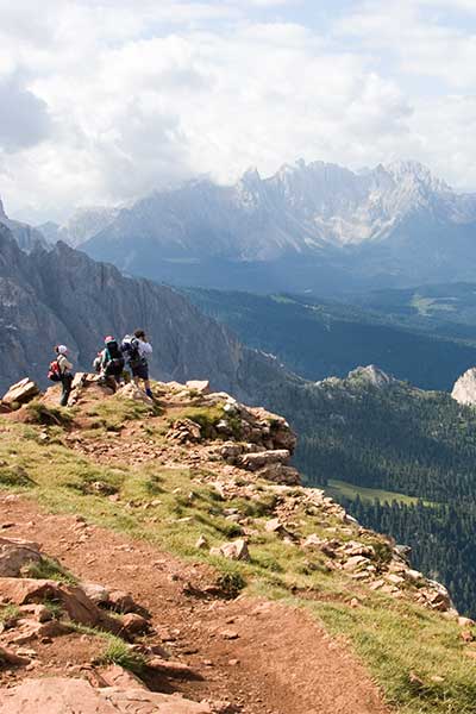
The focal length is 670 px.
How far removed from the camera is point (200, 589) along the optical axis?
19.0m

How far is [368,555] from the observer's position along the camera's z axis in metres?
25.2

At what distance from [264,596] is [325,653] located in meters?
3.42

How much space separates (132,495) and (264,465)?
10.6 m

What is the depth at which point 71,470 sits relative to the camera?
28625mm

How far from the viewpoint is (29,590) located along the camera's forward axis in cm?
1438

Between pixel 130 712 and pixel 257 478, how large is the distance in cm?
2191

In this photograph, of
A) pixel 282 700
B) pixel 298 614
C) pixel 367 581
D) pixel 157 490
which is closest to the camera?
pixel 282 700

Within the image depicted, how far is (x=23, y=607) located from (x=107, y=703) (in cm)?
405

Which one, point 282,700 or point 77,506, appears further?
point 77,506

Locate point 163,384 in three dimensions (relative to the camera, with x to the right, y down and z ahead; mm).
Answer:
(-5579, 2098, 50406)

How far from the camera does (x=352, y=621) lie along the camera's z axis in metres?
17.3

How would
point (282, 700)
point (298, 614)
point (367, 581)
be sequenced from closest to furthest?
point (282, 700)
point (298, 614)
point (367, 581)

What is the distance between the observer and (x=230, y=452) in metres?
35.5

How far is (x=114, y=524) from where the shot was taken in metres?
23.1

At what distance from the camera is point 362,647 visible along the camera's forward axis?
15672 millimetres

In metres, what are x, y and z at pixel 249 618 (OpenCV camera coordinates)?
(0.29, 6.77, 17.41)

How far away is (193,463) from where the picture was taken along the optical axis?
108 feet

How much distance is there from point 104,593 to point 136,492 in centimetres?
1026

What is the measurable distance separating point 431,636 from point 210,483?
13.7m

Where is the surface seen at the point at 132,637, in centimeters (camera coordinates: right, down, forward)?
(-237, 631, 1514)

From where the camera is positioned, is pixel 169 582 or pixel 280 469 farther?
pixel 280 469

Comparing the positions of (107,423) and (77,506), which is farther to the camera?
(107,423)
